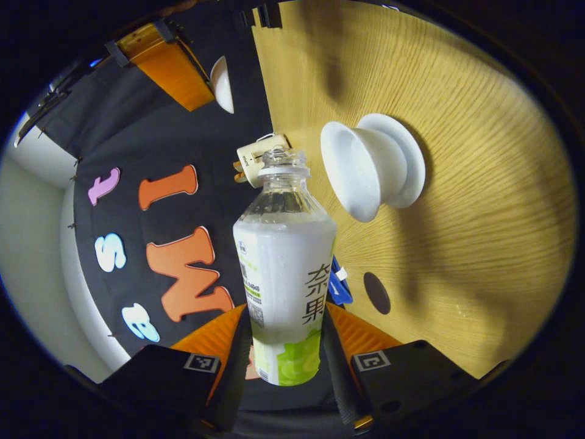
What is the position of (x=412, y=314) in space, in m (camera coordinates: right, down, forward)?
(0.166, 0.145, 0.200)

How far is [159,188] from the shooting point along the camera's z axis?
687mm

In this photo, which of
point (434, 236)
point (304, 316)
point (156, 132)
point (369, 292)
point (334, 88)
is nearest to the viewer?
point (304, 316)

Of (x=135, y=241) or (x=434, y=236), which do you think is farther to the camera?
(x=135, y=241)

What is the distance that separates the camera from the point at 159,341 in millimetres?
565

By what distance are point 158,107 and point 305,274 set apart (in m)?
0.950

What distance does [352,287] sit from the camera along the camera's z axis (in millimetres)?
466

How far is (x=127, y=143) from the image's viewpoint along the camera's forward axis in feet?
1.954

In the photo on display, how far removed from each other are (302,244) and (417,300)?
0.204 metres

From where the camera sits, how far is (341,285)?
0.533 meters

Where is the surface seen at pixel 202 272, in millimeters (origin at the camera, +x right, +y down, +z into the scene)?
(-320, 214, 621)

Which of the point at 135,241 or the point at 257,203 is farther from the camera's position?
the point at 135,241

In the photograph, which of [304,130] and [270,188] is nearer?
[270,188]

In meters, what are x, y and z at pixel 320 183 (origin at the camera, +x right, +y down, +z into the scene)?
(0.064, -0.092, 0.427)

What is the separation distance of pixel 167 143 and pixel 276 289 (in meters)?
0.839

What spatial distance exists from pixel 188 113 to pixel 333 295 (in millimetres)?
961

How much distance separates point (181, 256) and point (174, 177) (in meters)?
0.370

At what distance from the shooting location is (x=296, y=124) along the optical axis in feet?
1.333

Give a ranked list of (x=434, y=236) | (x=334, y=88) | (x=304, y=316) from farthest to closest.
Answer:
(x=334, y=88) > (x=434, y=236) > (x=304, y=316)

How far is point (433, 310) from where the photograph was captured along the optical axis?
15.1 centimetres

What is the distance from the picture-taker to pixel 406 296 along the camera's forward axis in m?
0.210

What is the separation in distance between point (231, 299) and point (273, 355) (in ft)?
1.897

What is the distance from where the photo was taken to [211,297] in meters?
0.600
